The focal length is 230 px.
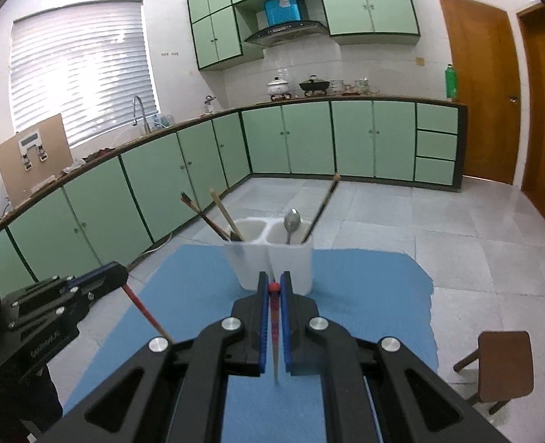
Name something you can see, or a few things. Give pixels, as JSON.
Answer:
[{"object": "matching red-ended chopstick", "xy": [275, 354]}, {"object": "brown stool", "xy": [504, 365]}]

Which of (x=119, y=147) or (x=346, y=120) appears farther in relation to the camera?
(x=346, y=120)

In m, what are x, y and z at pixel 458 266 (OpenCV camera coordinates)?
(1.003, 0.240, 0.940)

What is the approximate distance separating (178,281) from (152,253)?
1.234 m

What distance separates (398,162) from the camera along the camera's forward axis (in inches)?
68.08

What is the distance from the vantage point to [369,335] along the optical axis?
0.312 meters

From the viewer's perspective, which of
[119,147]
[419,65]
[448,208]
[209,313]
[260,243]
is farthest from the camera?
[419,65]

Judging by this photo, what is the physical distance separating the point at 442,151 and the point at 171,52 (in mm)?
2769

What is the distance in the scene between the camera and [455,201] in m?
1.453

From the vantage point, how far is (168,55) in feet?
5.889

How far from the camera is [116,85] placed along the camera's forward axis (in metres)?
1.439

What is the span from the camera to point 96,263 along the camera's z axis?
1130 mm

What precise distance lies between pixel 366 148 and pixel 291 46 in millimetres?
1434

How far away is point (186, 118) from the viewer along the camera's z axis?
87.27 inches

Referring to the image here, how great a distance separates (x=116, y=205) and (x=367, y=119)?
6.436ft

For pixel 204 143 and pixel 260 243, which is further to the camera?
pixel 204 143

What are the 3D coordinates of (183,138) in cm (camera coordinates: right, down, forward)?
(-67.9, -63.3, 160.6)

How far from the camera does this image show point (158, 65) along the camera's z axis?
1735mm
